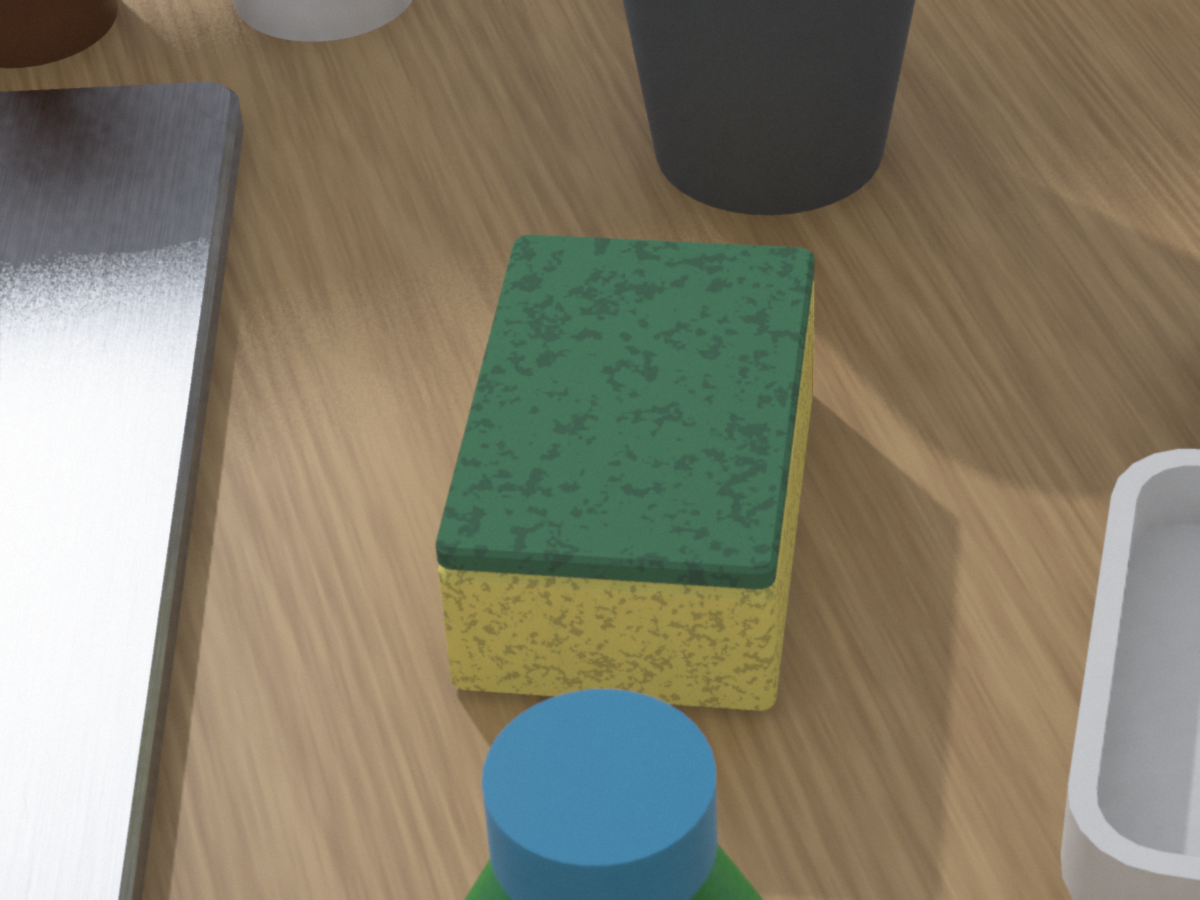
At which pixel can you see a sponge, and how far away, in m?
(632,472), 0.530 m

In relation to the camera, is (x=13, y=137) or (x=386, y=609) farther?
(x=13, y=137)

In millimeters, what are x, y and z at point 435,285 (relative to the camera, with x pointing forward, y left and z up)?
(642, 39, 39)

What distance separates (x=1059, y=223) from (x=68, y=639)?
257 mm

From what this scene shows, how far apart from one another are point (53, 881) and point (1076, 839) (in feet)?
0.608

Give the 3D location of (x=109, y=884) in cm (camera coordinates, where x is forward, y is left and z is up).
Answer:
(49.5, 8.9, -7.9)

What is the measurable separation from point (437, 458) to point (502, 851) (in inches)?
10.09

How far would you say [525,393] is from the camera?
1.801 ft

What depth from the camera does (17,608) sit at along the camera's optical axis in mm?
550

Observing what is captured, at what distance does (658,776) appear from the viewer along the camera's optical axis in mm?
348

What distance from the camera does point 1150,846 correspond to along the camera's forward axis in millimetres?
502

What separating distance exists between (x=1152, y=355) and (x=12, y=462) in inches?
9.93

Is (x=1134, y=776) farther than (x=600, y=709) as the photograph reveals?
Yes

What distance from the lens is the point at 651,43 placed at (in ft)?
2.079

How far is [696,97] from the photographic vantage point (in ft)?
2.081

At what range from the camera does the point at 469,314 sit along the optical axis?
633 millimetres

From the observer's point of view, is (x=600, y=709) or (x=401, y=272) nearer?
(x=600, y=709)

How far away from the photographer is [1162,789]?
51.3 cm
